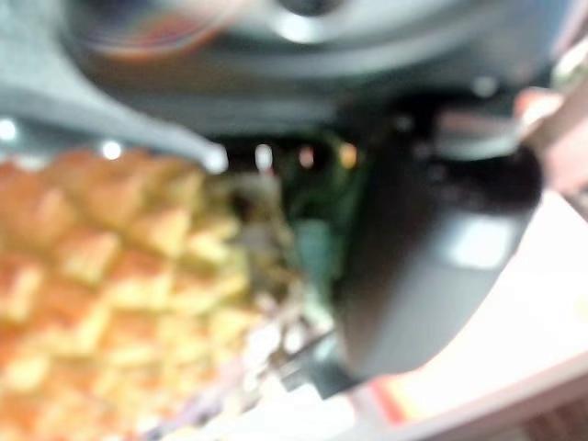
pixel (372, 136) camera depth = 0.060 meters
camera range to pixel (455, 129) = 0.051 meters
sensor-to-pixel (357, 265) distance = 0.065 meters
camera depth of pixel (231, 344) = 0.086 meters
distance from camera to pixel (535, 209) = 0.046 meters
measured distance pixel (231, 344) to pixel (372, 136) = 0.071 meters
